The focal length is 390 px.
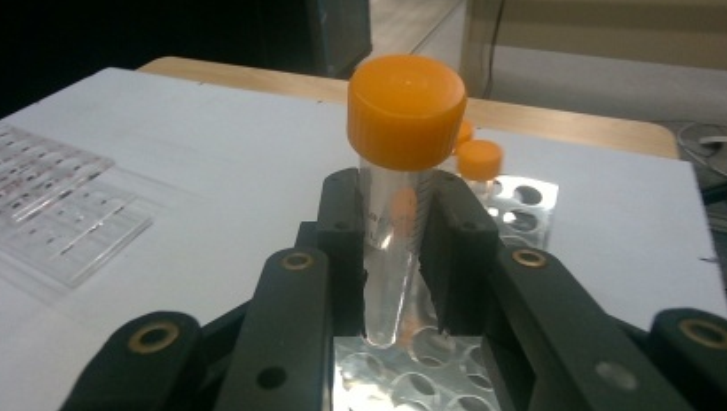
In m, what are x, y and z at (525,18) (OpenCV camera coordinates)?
(0.573, -0.661, 1.354)

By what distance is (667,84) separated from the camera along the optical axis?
1.845m

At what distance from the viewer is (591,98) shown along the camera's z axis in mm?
1797

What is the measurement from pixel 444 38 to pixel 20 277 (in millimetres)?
2606

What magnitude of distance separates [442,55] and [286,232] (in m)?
2.242

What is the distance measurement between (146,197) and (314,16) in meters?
1.420

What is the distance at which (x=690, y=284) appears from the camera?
0.889 feet

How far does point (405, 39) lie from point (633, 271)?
2.514 metres

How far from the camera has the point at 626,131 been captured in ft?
1.435

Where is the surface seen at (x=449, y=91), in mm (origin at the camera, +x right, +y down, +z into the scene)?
(13, -18, 60)

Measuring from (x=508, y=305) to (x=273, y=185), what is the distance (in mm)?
333

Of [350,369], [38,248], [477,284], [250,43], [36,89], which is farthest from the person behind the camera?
[250,43]

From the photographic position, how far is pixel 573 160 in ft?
1.231

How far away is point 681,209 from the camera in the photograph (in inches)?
12.62

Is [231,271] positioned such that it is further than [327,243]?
Yes

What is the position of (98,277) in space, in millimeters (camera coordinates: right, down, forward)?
(-213, 58, 308)

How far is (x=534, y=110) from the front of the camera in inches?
19.05

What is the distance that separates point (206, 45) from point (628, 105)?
1808 mm

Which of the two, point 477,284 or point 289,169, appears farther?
point 289,169

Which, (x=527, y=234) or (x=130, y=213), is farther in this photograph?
(x=130, y=213)

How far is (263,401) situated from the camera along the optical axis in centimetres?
4.6

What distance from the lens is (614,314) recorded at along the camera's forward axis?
10.18 inches

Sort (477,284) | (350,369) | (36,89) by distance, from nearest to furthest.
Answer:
(477,284) < (350,369) < (36,89)
